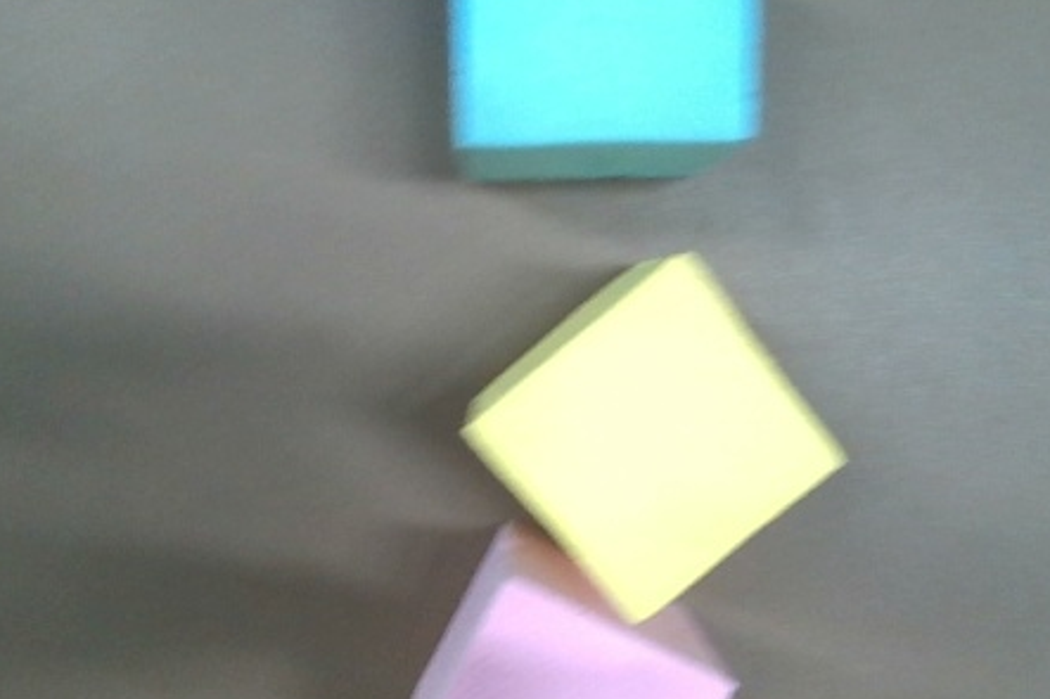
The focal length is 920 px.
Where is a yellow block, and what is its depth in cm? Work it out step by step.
Pixel: (650, 432)
Opposite edges: (542, 520), (761, 346)
Span in pixels = √((761 - 542)² + (520 - 346)²) = 280 px
Physical span ≈ 6.0 cm
Depth = focal length · physical span / span in pixels = 920 · 6.0 / 280 = 19.7 cm
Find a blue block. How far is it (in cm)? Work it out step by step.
Pixel: (603, 10)
Opposite edges: (451, 36), (759, 36)
Span in pixels = 759 - 451 = 308 px
Physical span ≈ 6.4 cm
Depth = focal length · physical span / span in pixels = 920 · 6.4 / 308 = 19.1 cm
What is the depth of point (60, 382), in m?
0.247
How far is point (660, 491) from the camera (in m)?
0.200
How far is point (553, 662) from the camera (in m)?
0.209
